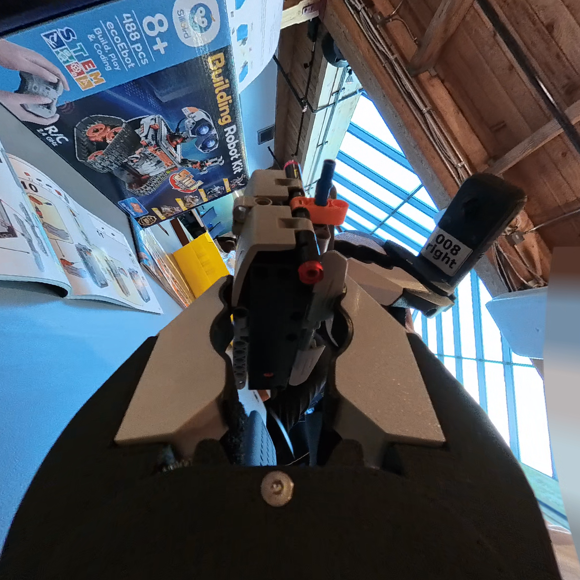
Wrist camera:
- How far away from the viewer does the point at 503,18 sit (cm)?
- 212.9 centimeters
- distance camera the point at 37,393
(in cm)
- 13.1 centimeters
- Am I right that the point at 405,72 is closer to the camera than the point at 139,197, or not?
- No
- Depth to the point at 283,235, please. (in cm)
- 9.4 centimeters
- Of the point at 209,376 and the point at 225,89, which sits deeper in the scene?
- The point at 225,89
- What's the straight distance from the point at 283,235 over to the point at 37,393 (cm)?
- 14.7 centimeters
